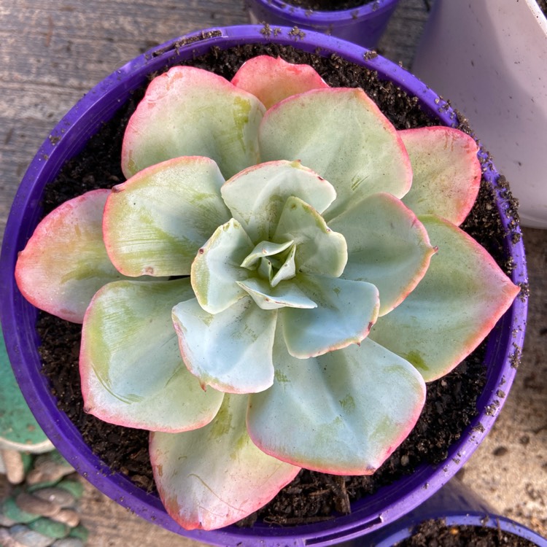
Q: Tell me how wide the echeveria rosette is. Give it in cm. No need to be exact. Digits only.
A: 13
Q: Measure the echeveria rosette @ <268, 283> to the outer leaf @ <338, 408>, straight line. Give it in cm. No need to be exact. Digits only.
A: 4
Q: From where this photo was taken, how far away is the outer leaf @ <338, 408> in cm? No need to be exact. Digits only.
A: 24
